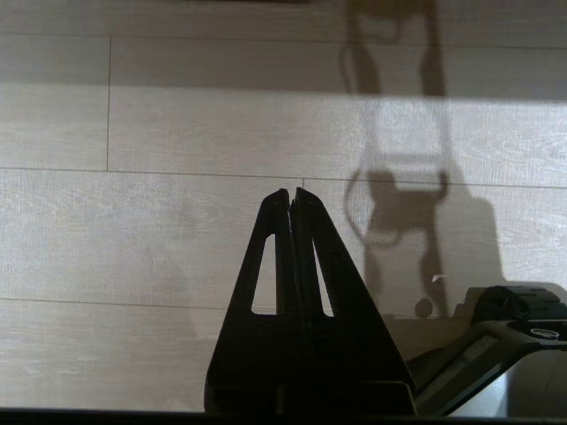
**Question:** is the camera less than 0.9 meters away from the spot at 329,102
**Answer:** Yes.

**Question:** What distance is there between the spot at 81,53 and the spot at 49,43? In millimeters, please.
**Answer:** 50 millimeters.

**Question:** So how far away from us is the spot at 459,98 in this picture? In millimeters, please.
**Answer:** 569 millimeters.

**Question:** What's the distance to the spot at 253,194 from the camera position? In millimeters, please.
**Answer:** 563 millimeters.

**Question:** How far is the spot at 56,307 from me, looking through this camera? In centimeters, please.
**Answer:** 55.9 centimeters.

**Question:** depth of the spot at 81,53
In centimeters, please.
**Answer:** 54.4 centimeters.

